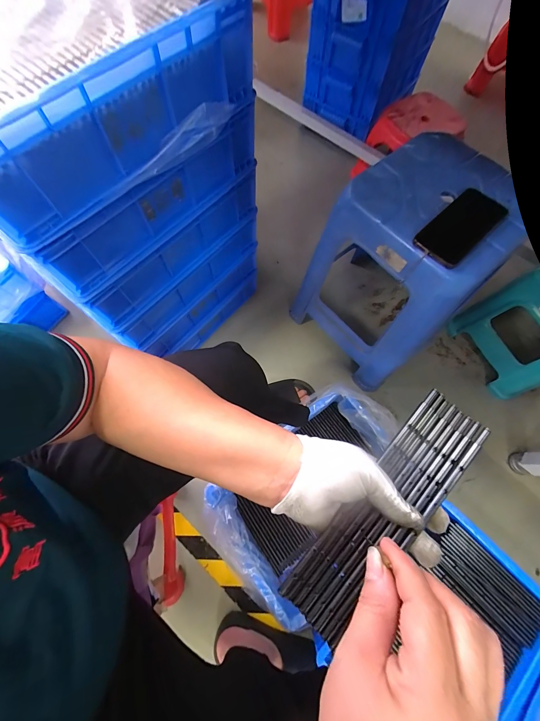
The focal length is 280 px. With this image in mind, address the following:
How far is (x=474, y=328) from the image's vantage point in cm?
77.1

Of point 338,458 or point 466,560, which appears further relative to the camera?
point 466,560

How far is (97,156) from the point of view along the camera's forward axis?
1.101 feet

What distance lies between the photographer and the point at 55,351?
0.726 ft

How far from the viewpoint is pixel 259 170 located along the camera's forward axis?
3.471 ft

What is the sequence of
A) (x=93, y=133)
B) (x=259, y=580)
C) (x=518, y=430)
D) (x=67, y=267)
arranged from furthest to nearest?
(x=518, y=430), (x=259, y=580), (x=67, y=267), (x=93, y=133)

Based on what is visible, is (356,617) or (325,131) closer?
(356,617)

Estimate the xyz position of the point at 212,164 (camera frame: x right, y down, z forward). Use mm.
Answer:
(-90, -307, 441)

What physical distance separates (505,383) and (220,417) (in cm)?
86.3

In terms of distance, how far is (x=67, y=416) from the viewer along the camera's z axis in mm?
226

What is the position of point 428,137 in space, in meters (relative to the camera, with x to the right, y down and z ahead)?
(0.280, -0.393, 0.495)

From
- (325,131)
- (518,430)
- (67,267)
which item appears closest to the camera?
(67,267)

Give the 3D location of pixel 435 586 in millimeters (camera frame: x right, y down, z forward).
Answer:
(103, 141, 175)

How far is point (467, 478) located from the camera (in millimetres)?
733

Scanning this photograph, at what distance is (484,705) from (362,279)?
0.89 m

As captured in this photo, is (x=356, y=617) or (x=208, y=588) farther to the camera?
(x=208, y=588)

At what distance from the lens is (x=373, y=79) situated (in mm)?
853

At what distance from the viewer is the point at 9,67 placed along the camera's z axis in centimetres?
31.3

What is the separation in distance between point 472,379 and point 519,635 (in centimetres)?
56.3

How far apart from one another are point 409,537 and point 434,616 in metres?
0.09

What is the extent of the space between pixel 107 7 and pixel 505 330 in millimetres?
1123

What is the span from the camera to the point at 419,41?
34.23 inches
